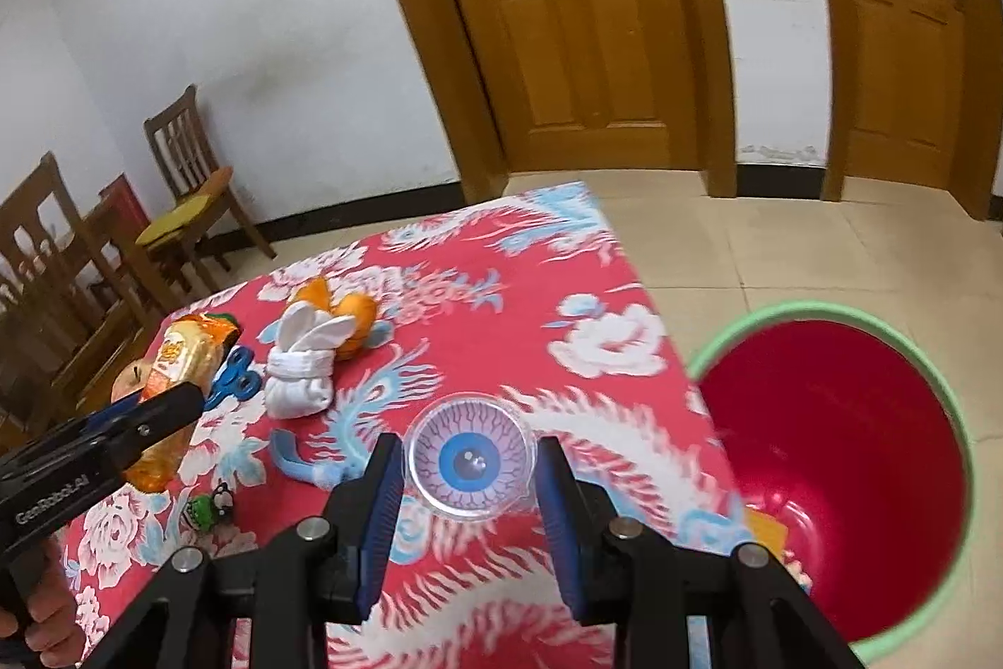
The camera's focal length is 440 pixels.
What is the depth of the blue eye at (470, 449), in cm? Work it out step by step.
True size ≈ 3.6 cm
Opposite edges: (470, 395), (470, 519)
Size in pixels = 519 − 395 = 124 px
Distance = focal length × true size / size in pixels = 440 × 3.6 / 124 = 12.8 cm
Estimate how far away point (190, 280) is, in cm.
205.3
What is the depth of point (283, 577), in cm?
6.2
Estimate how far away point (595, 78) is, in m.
1.326
